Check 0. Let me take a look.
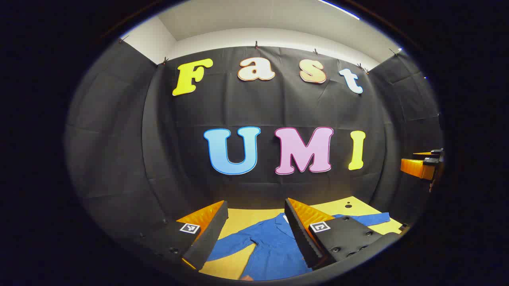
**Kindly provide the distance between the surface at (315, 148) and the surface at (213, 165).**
62.6 centimeters

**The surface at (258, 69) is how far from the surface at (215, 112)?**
41.5 centimeters

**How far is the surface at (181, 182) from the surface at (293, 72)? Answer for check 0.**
114.3 centimeters

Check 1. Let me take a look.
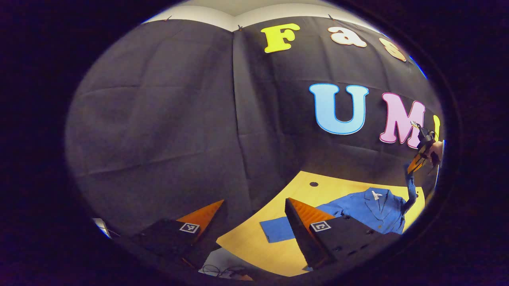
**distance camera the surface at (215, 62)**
57.9 centimeters

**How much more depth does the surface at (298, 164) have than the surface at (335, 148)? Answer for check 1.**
19.2 centimeters

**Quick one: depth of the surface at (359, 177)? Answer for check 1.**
57.3 centimeters

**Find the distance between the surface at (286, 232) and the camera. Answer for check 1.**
33.8 centimeters

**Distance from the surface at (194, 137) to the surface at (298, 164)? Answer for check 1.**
66.1 centimeters

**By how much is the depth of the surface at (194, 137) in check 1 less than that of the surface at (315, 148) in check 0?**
12.7 centimeters

